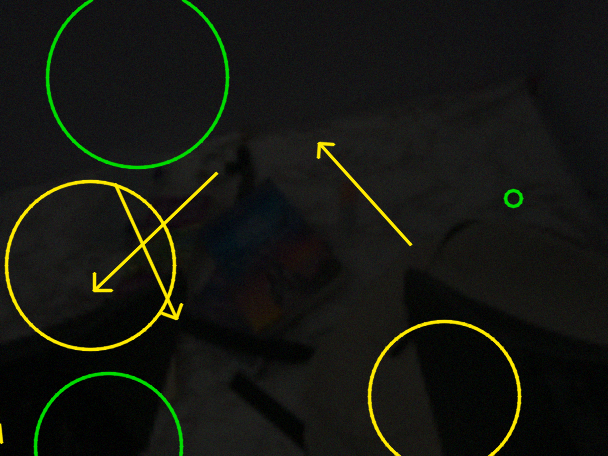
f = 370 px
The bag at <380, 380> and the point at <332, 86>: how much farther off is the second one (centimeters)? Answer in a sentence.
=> The point at <332, 86> sits 20.5 centimetres further back.
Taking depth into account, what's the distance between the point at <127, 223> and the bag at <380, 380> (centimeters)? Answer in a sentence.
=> My estimate is 49.4 centimetres.
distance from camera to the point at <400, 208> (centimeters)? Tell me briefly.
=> About 58.7 centimetres from the camera.
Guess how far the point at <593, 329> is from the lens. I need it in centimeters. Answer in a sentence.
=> The point at <593, 329> sits about 42.7 centimetres away.
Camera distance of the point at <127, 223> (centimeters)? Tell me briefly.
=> 65.5 centimetres or so.
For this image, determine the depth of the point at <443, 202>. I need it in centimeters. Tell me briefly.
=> Maybe 57.5 centimetres.
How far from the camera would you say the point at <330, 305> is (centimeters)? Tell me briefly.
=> Depth: 53.6 centimetres.
